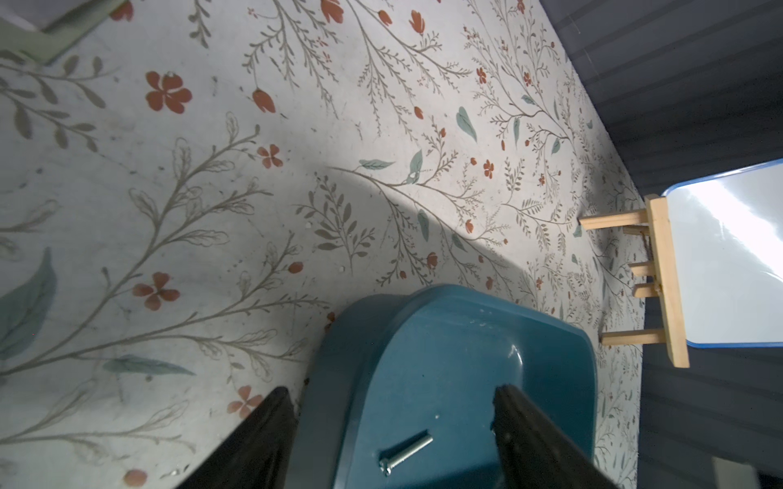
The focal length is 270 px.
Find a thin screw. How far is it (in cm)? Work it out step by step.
Location: (390, 462)
Edge pixels: (381, 470), (427, 434)
Span in the image = √((427 − 381)² + (470 − 434)²) = 58 px
Actual span ≈ 3.8 cm
Distance = focal length × actual span / span in the image = 270 × 3.8 / 58 = 17.7 cm
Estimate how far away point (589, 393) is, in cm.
22.3
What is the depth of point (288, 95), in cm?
14.6
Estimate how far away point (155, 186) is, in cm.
11.3
